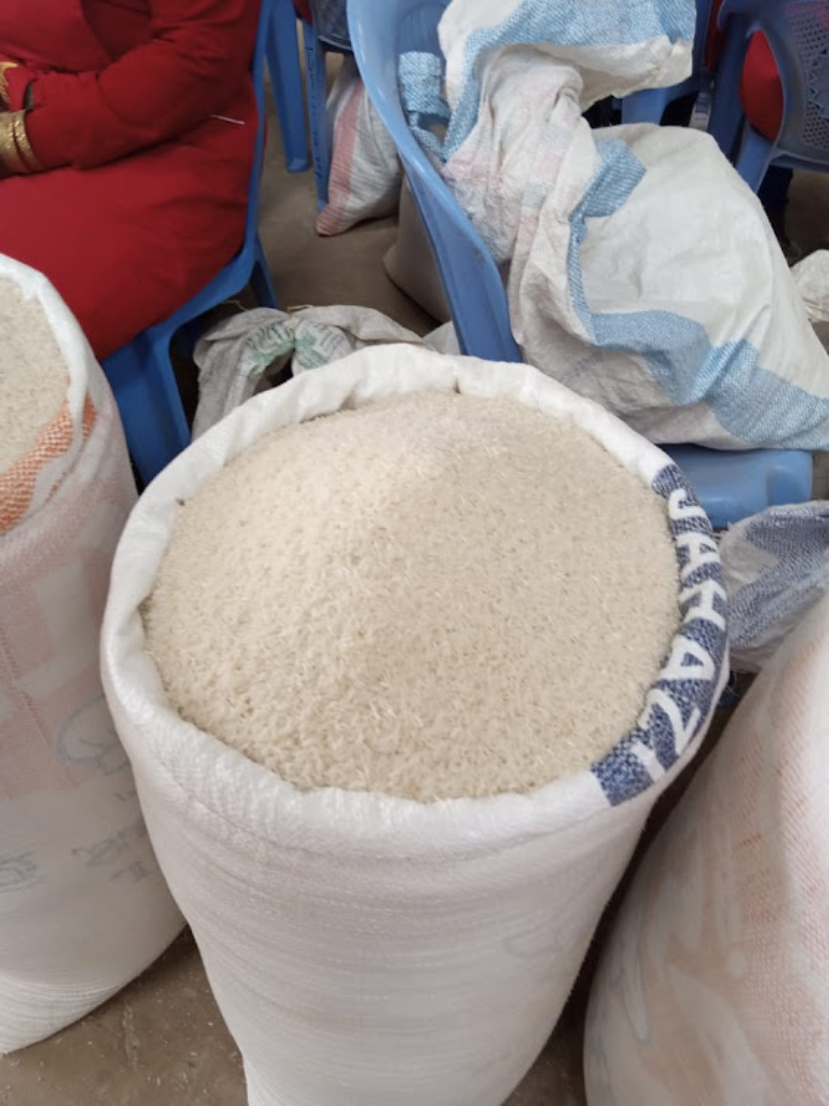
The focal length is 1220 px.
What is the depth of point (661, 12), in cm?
154.9
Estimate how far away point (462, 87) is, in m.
1.44
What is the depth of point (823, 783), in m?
0.90
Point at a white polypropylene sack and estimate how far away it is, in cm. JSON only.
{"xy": [639, 267], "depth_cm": 155.6}
